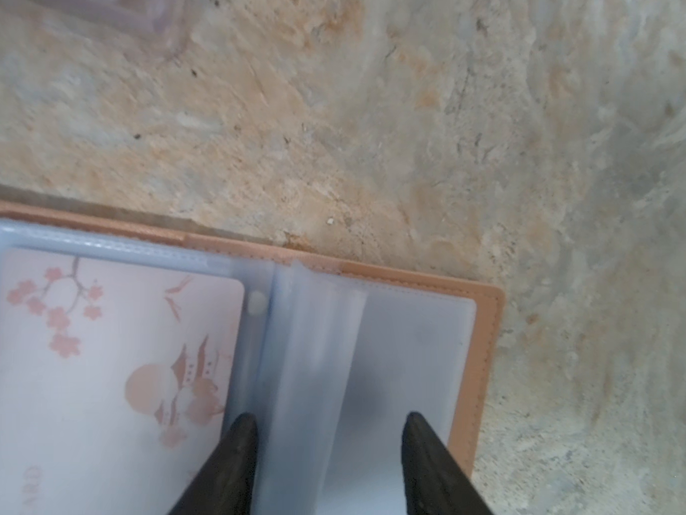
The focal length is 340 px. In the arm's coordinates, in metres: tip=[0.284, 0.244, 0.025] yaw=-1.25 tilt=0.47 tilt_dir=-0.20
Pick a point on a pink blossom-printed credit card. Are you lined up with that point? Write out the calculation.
Pink blossom-printed credit card: pixel (94, 359)
Spot straight below the gripper: (318, 402)
Gap right in the picture ≈ -0.059 m
Gap up in the picture ≈ 0.023 m
Picture right, in the arm's axes = (cos(yaw), sin(yaw)) = (cos(-1.25), sin(-1.25)) = (0.315, -0.949)
Picture up, in the arm's axes = (-sin(yaw), cos(yaw)) = (0.949, 0.315)
Move = gap right × picture right + gap up × picture up = -0.059 × (0.315, -0.949) + 0.023 × (0.949, 0.315) = (0.003, 0.063) m
Goal = tip + move = (0.284, 0.244) + (0.003, 0.063) = (0.287, 0.307) m
Distance to move = √(0.003² + 0.063²) = 0.063 m
Lined up (within 0.02 m)? 0.063 ≥ 0.02, so no
